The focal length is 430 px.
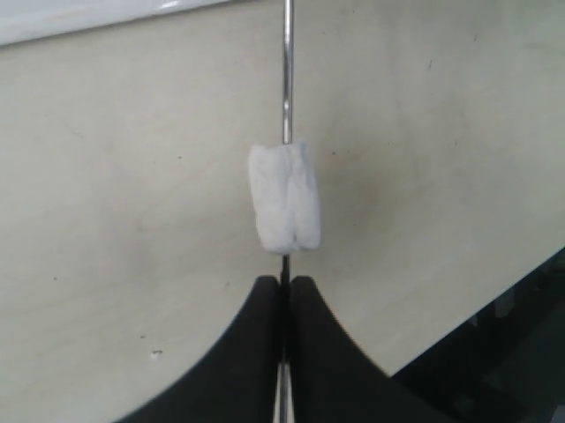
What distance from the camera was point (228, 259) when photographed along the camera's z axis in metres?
0.188

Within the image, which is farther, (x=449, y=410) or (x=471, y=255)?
(x=449, y=410)

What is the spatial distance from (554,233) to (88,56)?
1.065ft

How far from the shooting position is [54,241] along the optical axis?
153 mm

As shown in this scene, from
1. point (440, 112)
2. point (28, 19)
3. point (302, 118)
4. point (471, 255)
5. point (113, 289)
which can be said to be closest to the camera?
point (28, 19)

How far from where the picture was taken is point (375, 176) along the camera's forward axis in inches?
8.91

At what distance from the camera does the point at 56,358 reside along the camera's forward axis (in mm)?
158

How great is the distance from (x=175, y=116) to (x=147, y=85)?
15 millimetres

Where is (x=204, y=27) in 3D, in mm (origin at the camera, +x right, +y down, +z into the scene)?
(-30, -65, 172)

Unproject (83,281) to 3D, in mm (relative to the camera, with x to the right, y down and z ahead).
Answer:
(-72, 33, 160)

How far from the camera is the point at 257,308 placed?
0.095 m

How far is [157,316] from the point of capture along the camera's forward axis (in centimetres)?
17.5

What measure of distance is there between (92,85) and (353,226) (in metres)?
0.136

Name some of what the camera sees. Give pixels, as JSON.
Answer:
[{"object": "rod", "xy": [288, 70]}]

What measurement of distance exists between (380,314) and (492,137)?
0.131 metres

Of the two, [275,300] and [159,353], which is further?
[159,353]

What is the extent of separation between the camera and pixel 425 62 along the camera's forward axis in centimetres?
23.6

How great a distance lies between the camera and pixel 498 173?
0.913 ft
